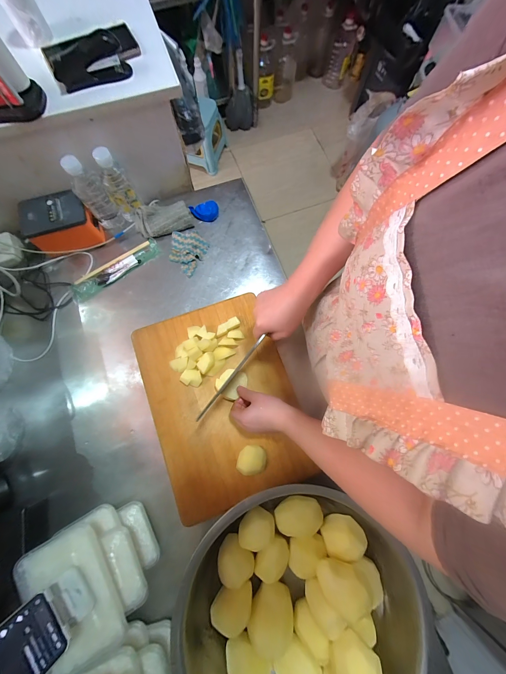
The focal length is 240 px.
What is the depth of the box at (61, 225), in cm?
56.4
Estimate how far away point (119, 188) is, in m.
0.517
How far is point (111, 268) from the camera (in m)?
0.580
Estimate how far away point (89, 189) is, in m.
0.512
